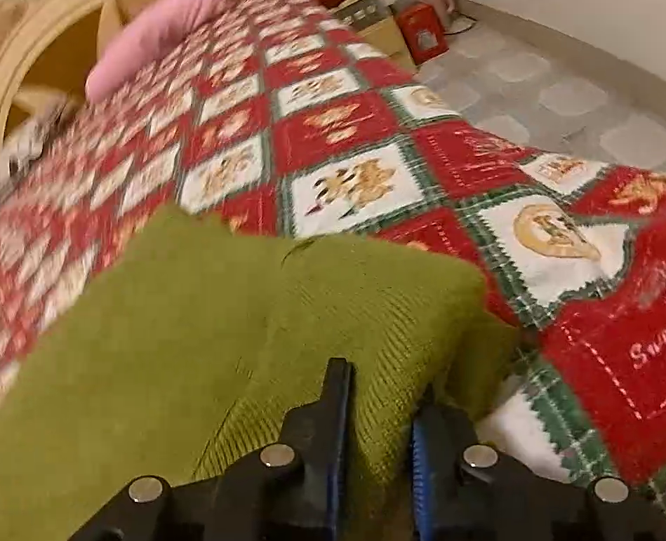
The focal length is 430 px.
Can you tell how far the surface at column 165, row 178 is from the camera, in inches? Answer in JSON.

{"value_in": 16.0}

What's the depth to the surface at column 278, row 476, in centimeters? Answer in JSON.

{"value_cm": 7.1}

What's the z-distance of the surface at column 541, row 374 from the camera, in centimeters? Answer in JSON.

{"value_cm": 11.2}

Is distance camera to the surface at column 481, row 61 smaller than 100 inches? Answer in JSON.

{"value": true}

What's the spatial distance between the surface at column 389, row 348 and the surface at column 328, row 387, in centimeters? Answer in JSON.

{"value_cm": 1.9}

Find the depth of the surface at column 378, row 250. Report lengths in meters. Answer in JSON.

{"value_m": 0.136}

